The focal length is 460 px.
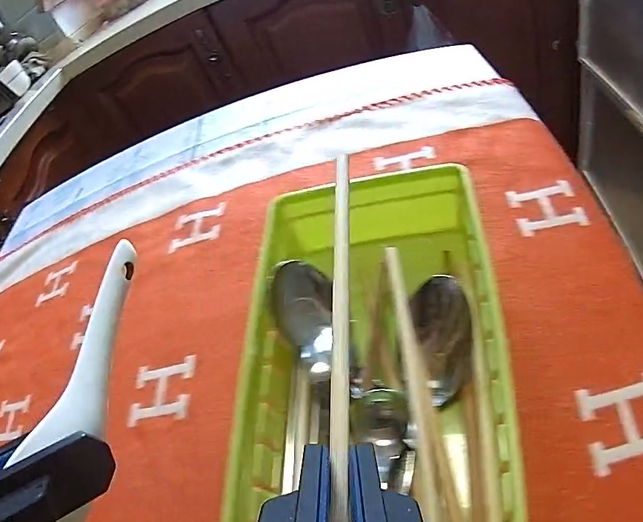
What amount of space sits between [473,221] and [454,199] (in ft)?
0.161

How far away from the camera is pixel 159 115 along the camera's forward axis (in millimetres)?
963

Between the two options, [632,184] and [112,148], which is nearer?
[632,184]

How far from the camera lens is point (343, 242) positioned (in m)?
0.164

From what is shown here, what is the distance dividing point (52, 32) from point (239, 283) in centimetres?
107.6

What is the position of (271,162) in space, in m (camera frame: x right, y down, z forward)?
(-0.044, -0.089, 0.399)

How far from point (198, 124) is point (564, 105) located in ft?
2.812

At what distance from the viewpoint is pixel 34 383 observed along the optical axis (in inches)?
12.78

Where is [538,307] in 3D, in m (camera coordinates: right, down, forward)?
(0.118, 0.022, 0.228)

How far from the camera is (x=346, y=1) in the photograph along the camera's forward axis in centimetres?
80.6

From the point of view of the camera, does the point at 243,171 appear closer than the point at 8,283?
Yes

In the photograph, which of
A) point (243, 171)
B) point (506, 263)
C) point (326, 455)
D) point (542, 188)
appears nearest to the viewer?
point (326, 455)

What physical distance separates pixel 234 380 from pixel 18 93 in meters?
0.964

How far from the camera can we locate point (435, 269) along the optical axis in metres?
0.263

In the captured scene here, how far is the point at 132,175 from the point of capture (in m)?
0.495

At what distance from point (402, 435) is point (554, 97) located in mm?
1021

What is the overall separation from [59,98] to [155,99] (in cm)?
21.8

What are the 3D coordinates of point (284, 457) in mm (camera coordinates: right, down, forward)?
(-19, 94, 206)

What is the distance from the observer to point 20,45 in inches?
35.60

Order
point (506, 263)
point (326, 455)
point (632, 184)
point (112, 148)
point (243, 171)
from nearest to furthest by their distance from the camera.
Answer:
point (326, 455) < point (506, 263) < point (243, 171) < point (632, 184) < point (112, 148)

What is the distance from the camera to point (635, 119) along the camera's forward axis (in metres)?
0.618

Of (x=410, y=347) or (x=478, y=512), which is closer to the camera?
(x=478, y=512)

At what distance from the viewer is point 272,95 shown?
509 millimetres
